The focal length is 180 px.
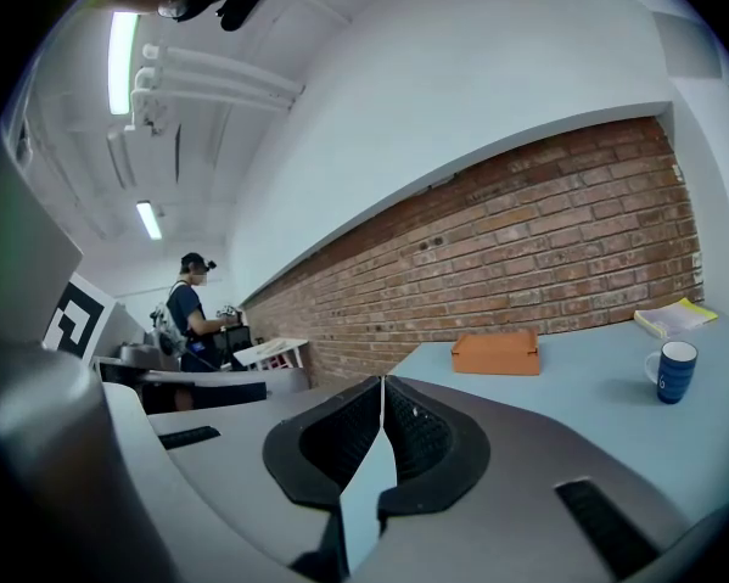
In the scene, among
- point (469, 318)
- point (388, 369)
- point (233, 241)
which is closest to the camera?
point (469, 318)

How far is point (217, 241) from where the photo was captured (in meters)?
3.83

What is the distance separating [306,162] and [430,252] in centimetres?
102.6

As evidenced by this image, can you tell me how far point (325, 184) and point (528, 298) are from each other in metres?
1.11

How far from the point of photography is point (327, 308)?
135.1 cm

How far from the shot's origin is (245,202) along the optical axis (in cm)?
228.0

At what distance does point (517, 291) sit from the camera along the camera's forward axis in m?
0.52

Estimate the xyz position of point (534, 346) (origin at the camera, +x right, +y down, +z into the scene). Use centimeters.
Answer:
(41.2, 13.8, 33.3)

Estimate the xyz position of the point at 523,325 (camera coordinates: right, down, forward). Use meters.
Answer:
(0.572, 0.127, 0.522)

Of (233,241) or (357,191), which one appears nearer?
(357,191)

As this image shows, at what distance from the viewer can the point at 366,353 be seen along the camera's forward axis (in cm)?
113.5

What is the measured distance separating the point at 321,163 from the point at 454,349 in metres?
1.16

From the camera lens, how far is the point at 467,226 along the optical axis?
61.2 centimetres

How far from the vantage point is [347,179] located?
32.42 inches

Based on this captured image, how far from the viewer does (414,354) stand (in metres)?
0.73

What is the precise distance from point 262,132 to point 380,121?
80.43 inches

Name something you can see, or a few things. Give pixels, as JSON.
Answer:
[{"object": "brick wall", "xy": [568, 246]}]

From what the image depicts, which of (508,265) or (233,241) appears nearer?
(508,265)
